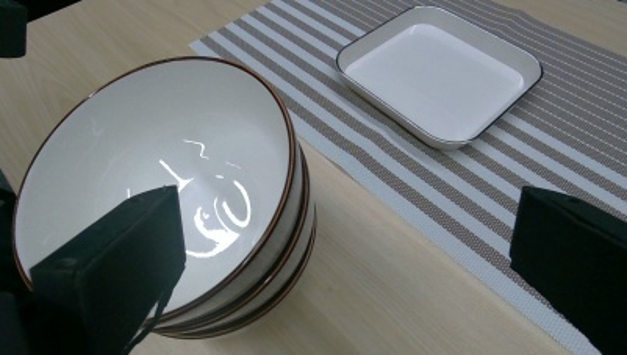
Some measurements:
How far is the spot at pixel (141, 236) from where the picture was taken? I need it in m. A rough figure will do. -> 0.07 meters
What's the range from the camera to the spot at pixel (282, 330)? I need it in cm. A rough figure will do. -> 21 centimeters
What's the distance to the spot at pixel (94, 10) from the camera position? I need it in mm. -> 408 millimeters
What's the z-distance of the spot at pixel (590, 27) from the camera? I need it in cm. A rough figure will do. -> 37 centimeters
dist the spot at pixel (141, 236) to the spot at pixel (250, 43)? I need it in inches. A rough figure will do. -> 13 inches
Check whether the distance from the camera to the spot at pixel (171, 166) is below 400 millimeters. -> yes
